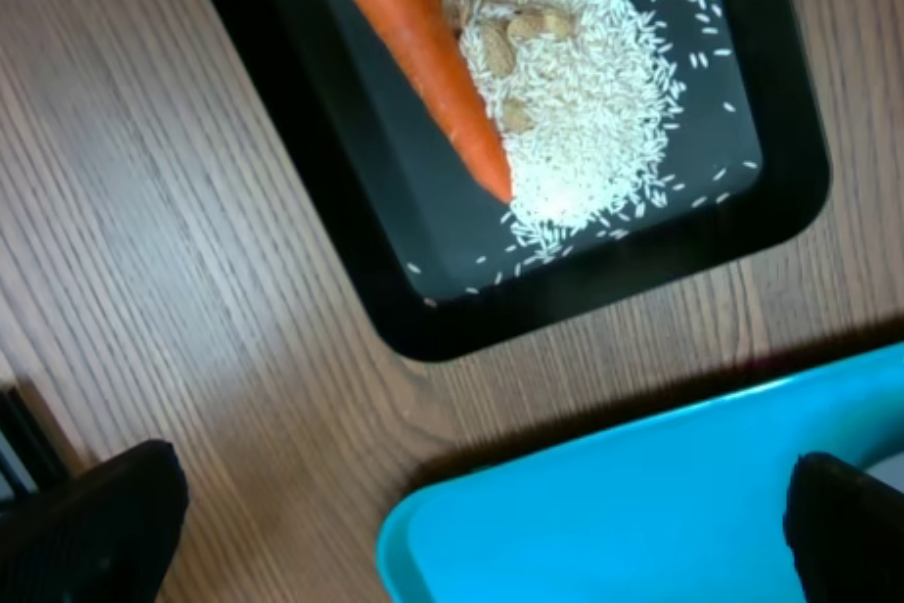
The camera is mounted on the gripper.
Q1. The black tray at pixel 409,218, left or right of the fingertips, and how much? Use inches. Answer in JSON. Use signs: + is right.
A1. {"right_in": -1.4}

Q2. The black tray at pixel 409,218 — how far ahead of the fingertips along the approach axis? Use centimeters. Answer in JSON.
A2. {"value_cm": 19.1}

